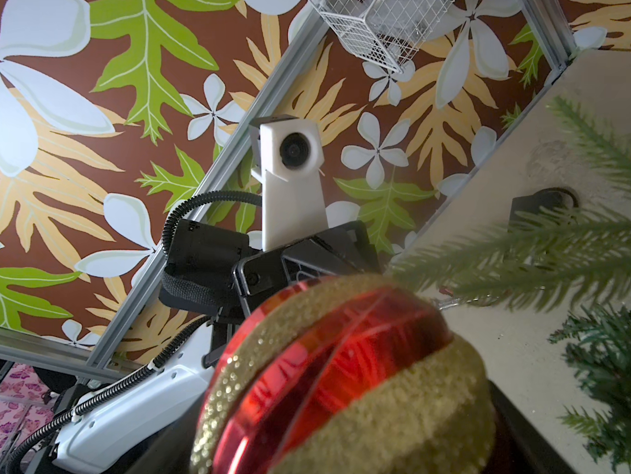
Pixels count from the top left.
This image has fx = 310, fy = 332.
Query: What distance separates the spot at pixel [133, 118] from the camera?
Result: 0.493 m.
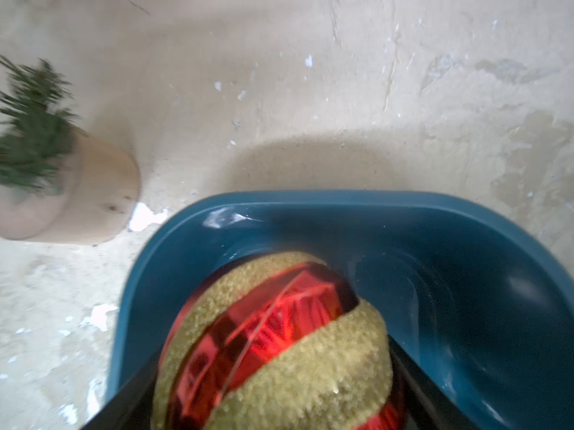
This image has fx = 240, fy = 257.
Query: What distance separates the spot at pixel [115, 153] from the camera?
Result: 0.168 m.
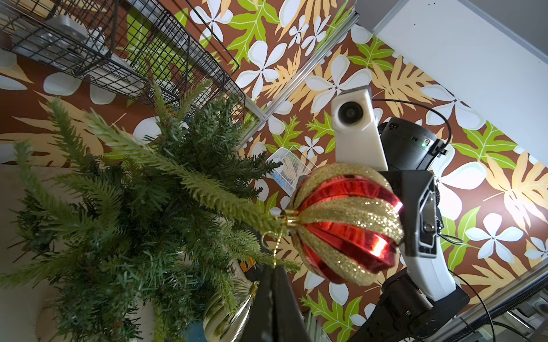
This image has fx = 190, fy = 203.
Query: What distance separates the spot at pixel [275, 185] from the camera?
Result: 0.888 m.
